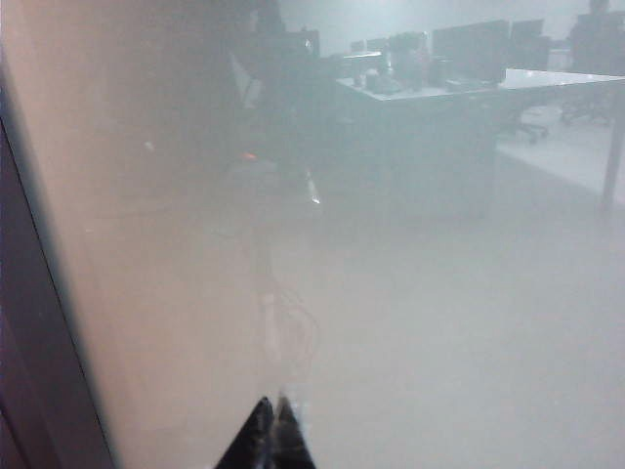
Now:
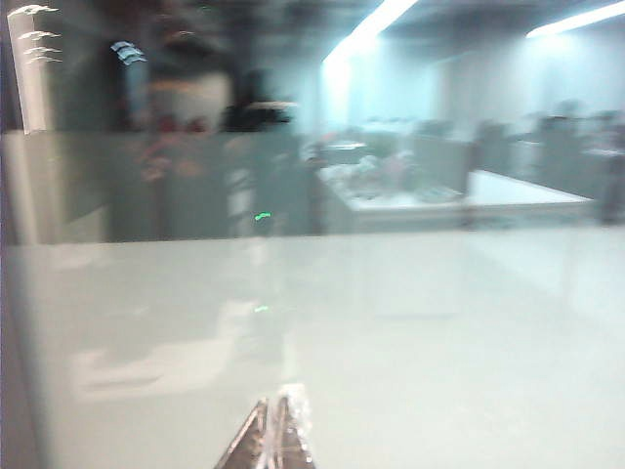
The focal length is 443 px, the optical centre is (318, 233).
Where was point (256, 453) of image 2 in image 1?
on the gripper
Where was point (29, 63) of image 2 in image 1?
out of view
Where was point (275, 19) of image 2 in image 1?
out of view
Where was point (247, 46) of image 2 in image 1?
out of view
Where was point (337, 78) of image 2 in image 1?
out of view
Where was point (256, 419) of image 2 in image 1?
on the gripper
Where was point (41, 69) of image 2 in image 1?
out of view
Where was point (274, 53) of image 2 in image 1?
out of view
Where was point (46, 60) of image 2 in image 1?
out of view
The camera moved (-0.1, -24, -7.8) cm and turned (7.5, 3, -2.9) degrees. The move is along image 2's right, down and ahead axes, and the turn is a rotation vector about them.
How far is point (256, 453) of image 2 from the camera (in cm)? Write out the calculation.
Match in image 1: it moves with the camera, so can't triangulate
Depth by eye ~ 8.2 cm
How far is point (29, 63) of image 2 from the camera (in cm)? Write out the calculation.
Match in image 1: out of view, so can't triangulate
Depth by eye ~ 258.7 cm
